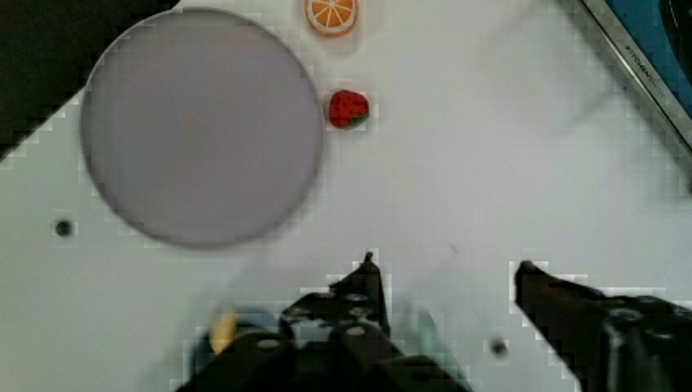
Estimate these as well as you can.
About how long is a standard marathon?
About 42 kilometres
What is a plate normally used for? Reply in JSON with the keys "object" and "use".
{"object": "plate", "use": "holding or serving food"}
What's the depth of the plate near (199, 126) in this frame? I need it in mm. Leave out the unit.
520
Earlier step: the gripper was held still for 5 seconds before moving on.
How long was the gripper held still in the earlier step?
The gripper was held still for 5 seconds.
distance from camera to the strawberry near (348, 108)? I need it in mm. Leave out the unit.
536
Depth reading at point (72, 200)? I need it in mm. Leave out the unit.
543
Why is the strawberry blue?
The strawberry is not blue, it is red.
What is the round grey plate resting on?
The round grey plate is resting on a white table.
